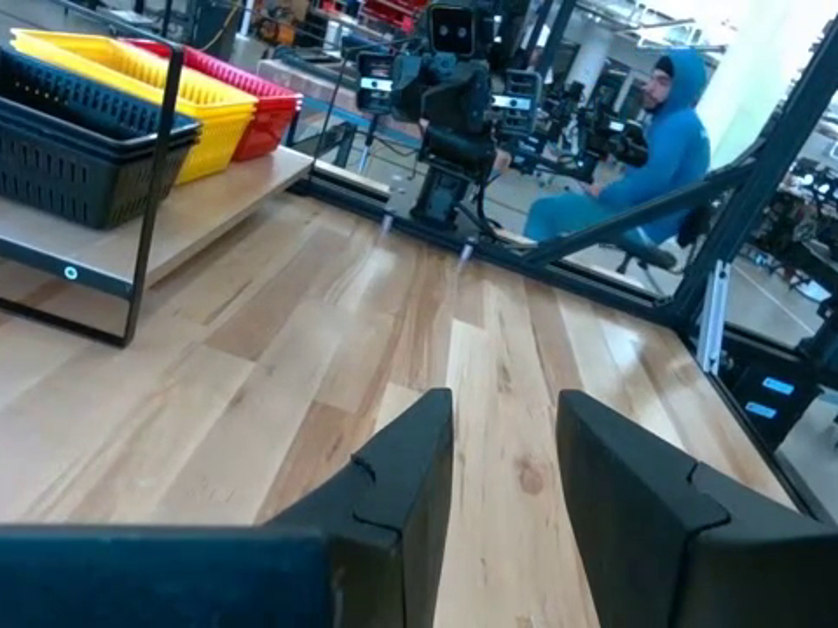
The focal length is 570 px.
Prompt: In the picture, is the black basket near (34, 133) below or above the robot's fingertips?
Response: above

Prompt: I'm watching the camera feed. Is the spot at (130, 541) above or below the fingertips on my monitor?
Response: below

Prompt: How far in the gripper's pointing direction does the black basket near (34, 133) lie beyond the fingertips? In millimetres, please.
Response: ~242 mm

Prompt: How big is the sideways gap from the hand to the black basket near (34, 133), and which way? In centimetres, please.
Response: 25.8 cm to the left

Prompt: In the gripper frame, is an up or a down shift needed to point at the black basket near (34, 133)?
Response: up

